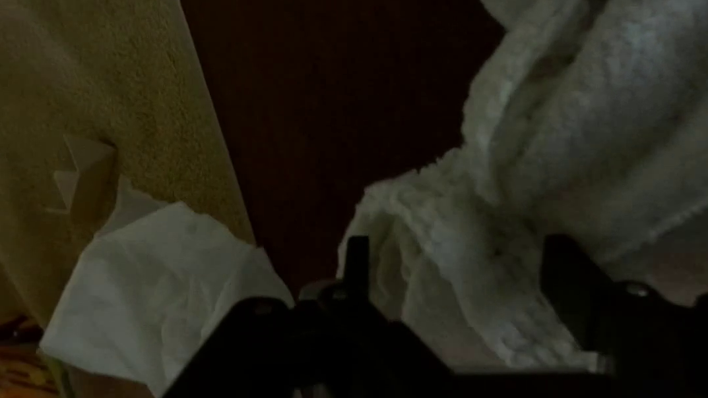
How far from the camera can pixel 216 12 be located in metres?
0.256

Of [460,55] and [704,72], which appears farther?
[460,55]

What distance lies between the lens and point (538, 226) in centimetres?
15.3

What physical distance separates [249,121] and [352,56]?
0.236 feet

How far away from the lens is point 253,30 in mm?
248

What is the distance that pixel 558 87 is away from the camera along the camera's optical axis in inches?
5.36

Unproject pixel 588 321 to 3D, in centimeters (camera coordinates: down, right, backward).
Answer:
(3.4, 6.4, -13.1)

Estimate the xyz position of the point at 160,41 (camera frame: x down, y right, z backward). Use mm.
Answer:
(-88, -107, -273)

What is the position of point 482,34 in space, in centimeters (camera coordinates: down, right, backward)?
(-6.7, 5.3, -19.6)

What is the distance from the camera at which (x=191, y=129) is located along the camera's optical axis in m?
0.278

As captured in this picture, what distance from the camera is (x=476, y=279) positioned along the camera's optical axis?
15.3 cm

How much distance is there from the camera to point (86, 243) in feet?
1.102

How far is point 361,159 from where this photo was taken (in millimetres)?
238

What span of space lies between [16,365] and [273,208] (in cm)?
24.3

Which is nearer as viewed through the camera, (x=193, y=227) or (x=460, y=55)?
(x=460, y=55)

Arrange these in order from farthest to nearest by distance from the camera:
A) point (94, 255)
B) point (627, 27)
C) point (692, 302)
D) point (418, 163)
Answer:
point (94, 255), point (418, 163), point (692, 302), point (627, 27)

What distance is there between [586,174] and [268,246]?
186mm

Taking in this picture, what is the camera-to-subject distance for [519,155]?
144mm

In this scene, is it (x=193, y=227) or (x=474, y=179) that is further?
(x=193, y=227)

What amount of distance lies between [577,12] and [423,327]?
4.28 inches

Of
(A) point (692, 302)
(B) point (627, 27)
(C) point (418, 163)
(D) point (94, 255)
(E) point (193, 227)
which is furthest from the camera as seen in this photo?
(D) point (94, 255)

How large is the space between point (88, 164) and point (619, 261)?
0.293 metres
